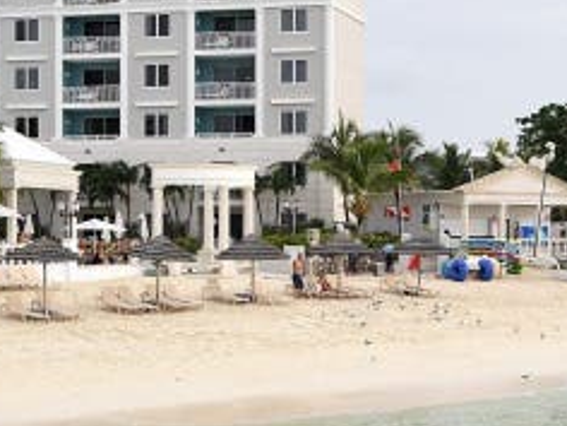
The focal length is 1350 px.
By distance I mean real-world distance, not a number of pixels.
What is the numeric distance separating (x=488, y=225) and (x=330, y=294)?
2398 cm

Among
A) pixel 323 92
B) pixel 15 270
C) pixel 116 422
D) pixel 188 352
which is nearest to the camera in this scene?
pixel 116 422

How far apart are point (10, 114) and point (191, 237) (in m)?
16.4

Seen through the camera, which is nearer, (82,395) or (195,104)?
(82,395)

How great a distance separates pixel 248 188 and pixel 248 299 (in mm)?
18027

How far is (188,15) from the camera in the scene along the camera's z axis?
65.7 meters

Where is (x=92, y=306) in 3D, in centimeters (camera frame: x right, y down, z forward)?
(-477, 234, 3364)

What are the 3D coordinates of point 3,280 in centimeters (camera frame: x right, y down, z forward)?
(-756, 182, 3640)

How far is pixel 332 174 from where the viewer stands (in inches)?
2164

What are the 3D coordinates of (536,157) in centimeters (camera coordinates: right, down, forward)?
(1363, -297, 7275)

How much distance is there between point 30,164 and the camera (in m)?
46.5

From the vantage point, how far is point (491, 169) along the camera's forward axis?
73.4 m

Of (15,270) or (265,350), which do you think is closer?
(265,350)

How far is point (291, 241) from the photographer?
51973 millimetres

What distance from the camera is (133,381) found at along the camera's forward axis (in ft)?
81.7

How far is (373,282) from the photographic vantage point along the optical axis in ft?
139

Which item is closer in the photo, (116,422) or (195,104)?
(116,422)

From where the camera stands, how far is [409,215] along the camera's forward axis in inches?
2428

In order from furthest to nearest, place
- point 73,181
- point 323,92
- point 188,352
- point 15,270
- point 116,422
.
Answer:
point 323,92 > point 73,181 > point 15,270 > point 188,352 > point 116,422

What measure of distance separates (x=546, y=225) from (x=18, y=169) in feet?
86.0

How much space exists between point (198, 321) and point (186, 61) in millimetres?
35409

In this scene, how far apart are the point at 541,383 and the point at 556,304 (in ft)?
43.4

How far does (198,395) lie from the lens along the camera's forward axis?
2389cm
